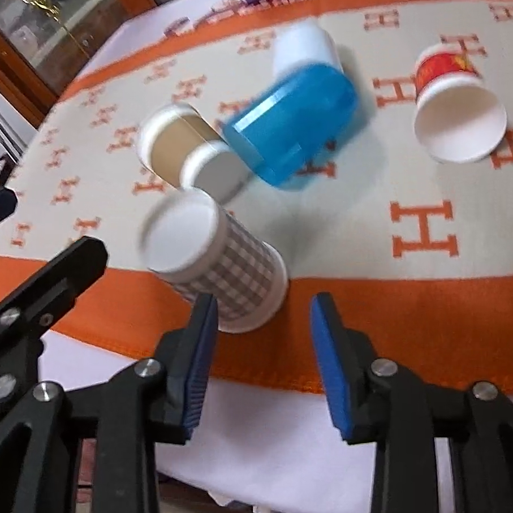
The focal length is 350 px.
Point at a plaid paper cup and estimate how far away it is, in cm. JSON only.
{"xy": [194, 247], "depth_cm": 17.6}
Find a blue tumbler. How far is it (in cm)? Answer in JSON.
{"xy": [285, 127], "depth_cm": 25.2}
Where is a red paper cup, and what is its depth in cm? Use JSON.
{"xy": [461, 119], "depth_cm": 22.5}
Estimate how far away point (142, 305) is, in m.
0.275
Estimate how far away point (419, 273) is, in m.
0.206
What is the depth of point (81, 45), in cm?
141.5
